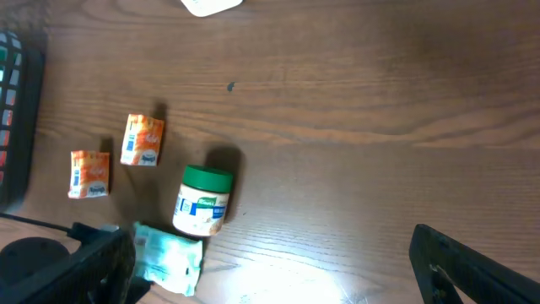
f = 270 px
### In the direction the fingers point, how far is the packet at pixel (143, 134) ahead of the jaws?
~30.5 centimetres

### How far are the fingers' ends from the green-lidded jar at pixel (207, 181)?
~26.6 centimetres

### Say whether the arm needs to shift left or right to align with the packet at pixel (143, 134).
left

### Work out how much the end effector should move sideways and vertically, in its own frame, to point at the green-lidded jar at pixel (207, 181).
left: 7.8 centimetres and down: 11.0 centimetres

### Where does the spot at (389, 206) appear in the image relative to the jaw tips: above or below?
above

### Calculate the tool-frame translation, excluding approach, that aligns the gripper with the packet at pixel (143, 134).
left: 18.5 centimetres and down: 7.5 centimetres

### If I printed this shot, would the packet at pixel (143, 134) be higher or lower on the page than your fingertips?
higher

